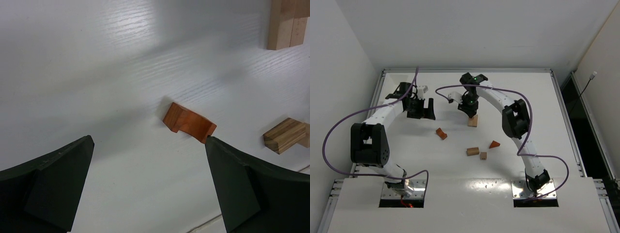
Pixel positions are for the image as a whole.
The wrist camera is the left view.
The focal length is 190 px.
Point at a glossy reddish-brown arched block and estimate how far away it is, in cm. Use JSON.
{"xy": [189, 122], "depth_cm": 25.0}
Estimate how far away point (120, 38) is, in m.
0.195
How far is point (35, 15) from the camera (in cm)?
16.5
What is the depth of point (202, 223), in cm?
36.1
